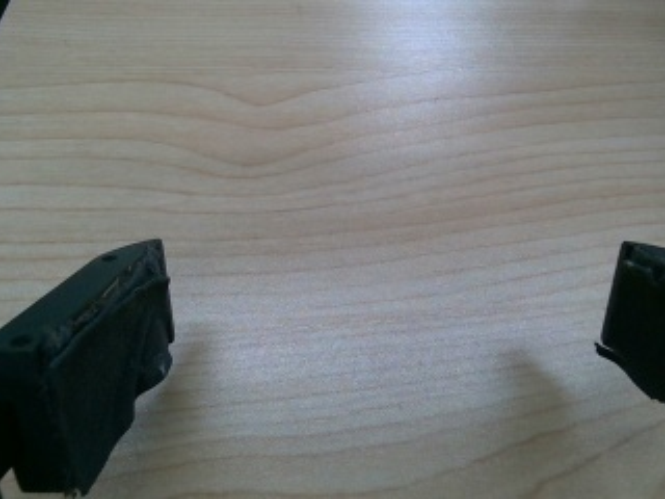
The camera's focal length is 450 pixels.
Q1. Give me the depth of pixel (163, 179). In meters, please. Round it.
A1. around 0.13 meters

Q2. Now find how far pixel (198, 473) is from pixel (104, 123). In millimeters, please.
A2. around 105 millimeters

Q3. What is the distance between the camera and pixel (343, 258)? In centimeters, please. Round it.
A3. around 12 centimeters

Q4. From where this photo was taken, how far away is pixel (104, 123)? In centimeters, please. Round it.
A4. around 14 centimeters

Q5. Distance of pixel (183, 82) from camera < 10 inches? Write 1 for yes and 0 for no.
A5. 1

